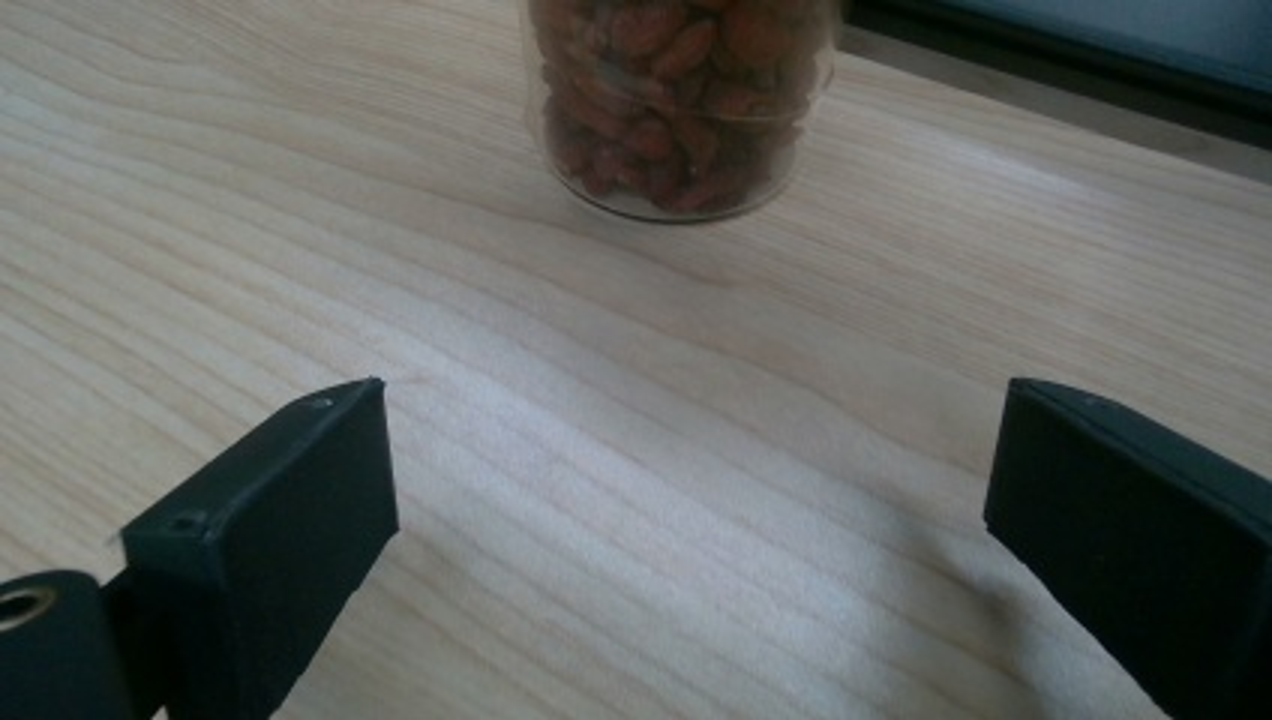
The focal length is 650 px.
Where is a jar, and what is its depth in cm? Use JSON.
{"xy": [676, 82], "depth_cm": 11.3}
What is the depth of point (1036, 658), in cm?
9.7
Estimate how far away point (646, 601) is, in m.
0.101
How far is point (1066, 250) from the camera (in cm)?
14.0
